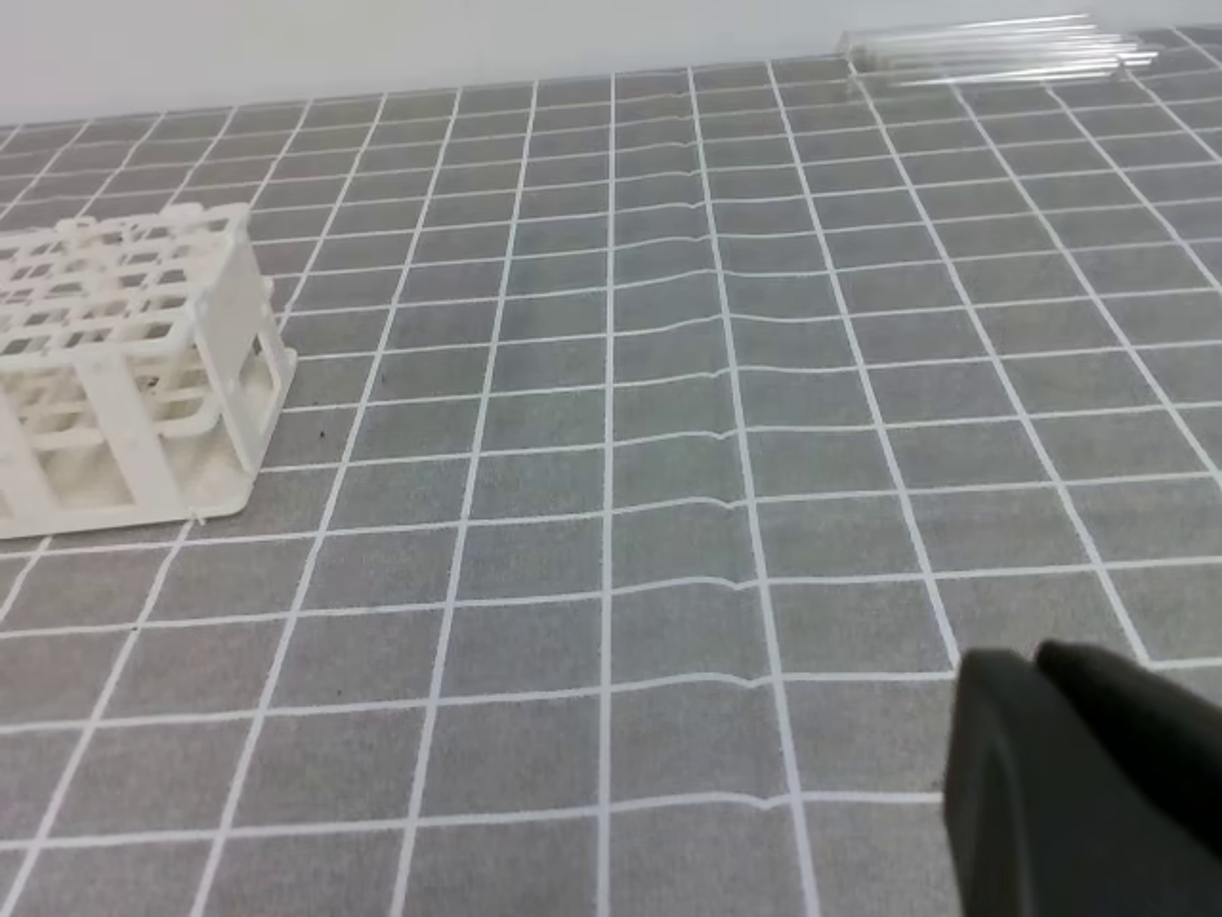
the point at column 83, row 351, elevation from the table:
67 mm.
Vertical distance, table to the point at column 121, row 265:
62 mm.
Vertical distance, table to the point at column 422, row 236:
0 mm.
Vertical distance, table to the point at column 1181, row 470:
0 mm.
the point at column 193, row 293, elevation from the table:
67 mm.
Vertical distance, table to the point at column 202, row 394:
35 mm.
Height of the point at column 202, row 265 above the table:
66 mm.
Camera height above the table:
231 mm.
